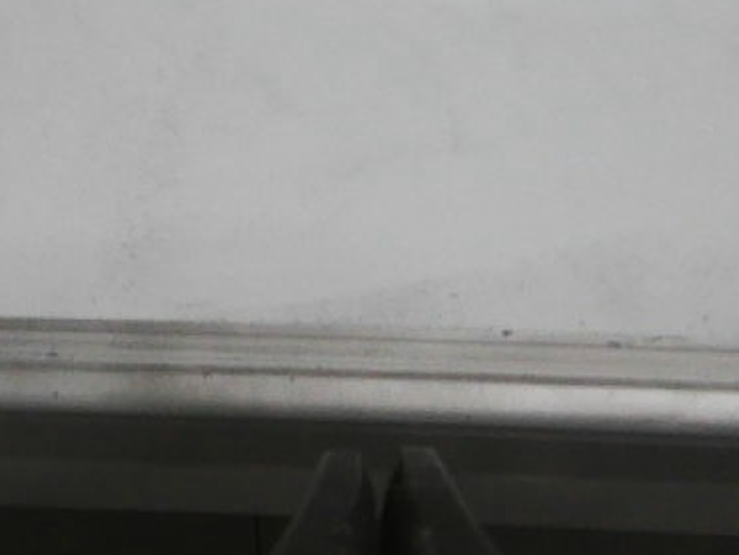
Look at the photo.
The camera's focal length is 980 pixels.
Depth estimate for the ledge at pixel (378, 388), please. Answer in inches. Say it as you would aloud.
Eight inches

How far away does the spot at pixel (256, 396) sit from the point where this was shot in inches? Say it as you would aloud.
Eight inches

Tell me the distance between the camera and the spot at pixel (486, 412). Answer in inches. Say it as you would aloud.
Eight inches

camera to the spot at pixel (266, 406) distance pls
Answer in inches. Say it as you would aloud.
Eight inches

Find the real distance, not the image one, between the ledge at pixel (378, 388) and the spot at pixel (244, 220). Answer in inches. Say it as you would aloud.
Two inches

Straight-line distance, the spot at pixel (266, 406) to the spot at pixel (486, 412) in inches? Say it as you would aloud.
Two inches

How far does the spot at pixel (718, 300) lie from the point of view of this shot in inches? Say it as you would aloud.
Eight inches

